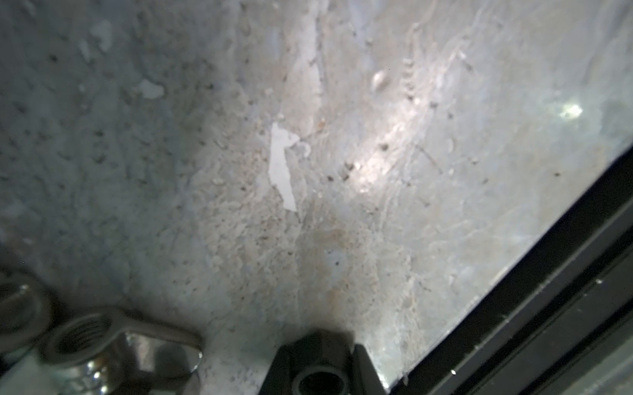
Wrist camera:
**Question:** From the camera, how far is the spot at pixel 513,106? I need it in m.
**Answer:** Around 0.072 m

**Question:** Estimate the camera's range to the spot at pixel 187,163. I need it in m.
**Answer:** Around 0.068 m

**Question:** what is distance of the spot at pixel 252,305 to the camera
I need it in m.
**Answer:** Around 0.085 m

**Question:** The spot at pixel 555,205 is less than 0.05 m from camera, true?
**Answer:** No

